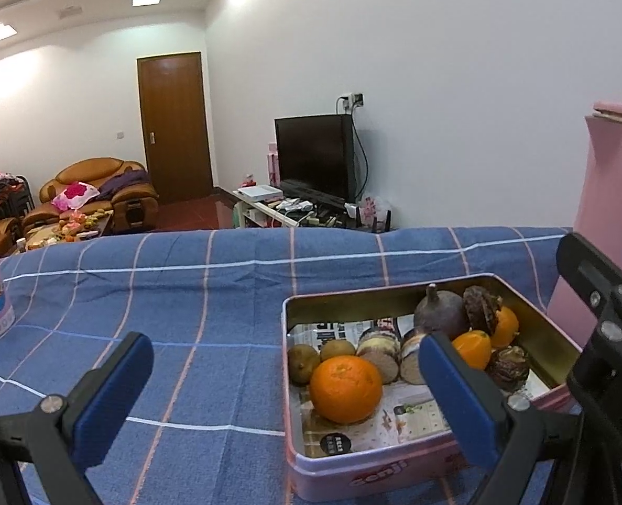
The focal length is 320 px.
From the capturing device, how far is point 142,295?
0.307 m

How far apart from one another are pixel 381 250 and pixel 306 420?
0.183 m

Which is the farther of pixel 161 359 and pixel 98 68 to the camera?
pixel 98 68

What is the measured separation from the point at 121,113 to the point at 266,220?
297.6cm

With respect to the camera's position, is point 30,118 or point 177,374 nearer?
point 177,374

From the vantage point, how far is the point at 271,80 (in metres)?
2.311

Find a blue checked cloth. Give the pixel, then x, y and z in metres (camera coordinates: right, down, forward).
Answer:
(199, 284), at (-0.111, 0.033, 0.309)

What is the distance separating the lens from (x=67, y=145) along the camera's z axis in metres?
3.041

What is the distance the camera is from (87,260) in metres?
0.327

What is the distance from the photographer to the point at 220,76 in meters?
3.321

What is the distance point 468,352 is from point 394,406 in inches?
2.47

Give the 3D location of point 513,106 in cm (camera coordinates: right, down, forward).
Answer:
(71.2, -49.0, 86.1)

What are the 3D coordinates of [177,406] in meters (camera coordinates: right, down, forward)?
(-0.093, 0.112, 0.197)

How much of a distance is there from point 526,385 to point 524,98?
1.038 metres

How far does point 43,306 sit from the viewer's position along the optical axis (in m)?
0.299

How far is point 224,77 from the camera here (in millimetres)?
3222

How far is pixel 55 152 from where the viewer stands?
9.740ft

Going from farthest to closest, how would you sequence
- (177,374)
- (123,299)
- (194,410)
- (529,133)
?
(529,133) → (123,299) → (177,374) → (194,410)
